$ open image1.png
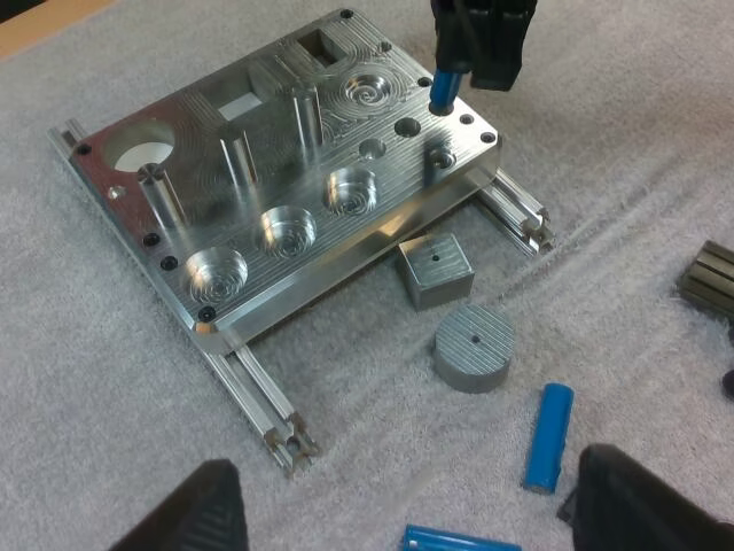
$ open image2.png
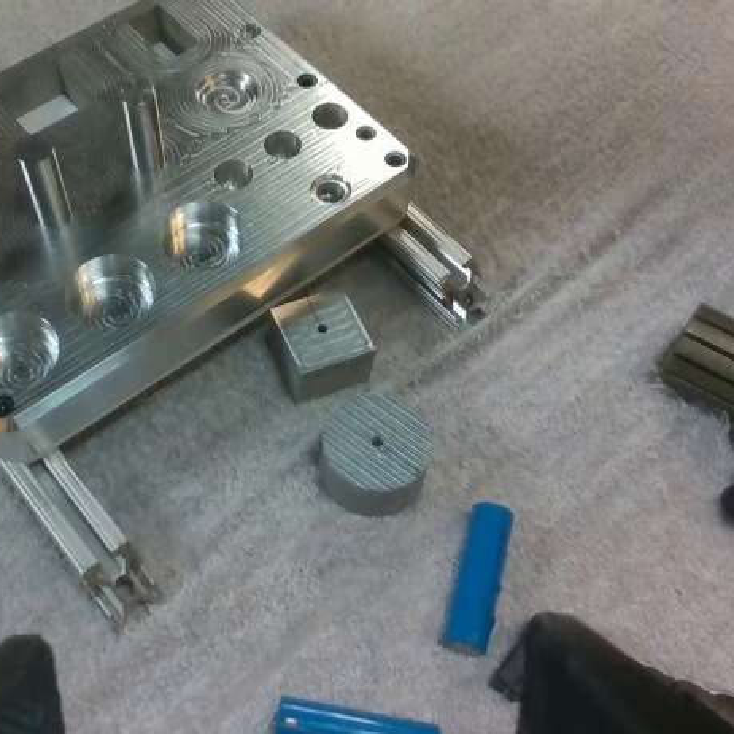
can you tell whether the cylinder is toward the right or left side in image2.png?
right
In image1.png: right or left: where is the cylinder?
right
